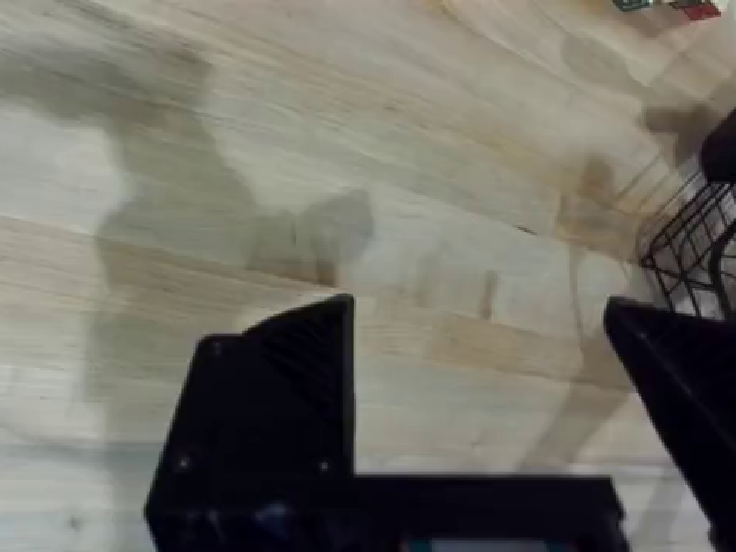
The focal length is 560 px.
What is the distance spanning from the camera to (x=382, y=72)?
16.91 inches

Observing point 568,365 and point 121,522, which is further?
point 568,365

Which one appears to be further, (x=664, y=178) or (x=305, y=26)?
(x=664, y=178)

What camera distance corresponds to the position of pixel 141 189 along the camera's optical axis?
364mm

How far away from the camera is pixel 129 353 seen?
379 millimetres

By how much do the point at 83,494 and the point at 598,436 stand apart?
52.1 centimetres

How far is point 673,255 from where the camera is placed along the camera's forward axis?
62.8 cm

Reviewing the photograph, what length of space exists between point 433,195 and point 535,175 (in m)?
0.113

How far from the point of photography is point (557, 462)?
0.607m

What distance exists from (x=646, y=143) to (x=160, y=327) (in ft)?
1.644

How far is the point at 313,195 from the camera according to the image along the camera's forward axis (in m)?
0.421

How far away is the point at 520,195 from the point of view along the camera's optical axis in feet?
1.690

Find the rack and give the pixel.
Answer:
(727,252)

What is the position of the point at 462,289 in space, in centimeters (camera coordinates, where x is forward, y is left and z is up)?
(50.3, -8.5, -1.2)

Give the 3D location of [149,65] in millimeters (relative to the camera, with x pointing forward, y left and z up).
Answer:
(353, 139, 134)

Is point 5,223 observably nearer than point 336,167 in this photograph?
Yes

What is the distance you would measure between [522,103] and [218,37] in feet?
0.875

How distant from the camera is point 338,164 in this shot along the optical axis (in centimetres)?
42.6
